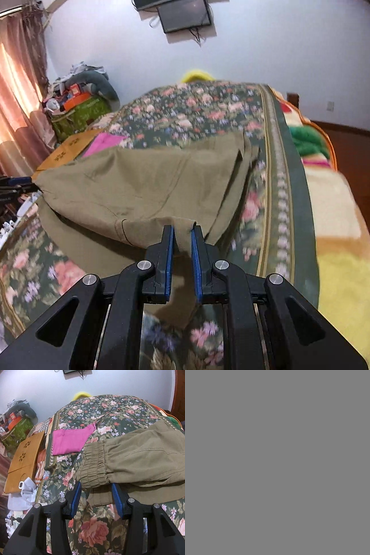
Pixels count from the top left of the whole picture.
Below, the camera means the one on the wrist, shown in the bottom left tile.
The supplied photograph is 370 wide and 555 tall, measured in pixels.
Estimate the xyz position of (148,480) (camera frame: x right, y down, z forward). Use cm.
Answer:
(8.5, 2.8, 11.2)

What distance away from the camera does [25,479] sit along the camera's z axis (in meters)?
0.375

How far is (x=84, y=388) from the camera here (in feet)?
3.333

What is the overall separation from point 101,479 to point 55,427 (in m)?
0.531

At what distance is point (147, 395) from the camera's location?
112.0 cm

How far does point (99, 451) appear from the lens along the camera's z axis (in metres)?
0.193

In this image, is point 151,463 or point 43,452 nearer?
point 151,463

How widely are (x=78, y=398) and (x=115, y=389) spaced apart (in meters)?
0.662

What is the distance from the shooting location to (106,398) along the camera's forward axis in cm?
57.1

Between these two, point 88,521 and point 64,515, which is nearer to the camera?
point 64,515

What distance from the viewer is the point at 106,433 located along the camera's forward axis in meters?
0.297

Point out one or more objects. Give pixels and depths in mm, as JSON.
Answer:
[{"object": "gathered elastic cuff", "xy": [93, 469], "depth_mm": 143}]

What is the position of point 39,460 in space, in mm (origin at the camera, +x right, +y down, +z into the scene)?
(-331, -13, 479)

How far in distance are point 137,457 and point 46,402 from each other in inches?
63.42

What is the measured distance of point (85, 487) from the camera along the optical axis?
0.137 m

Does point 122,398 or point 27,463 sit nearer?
point 27,463

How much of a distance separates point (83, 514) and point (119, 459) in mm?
131

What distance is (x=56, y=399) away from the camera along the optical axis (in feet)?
3.547
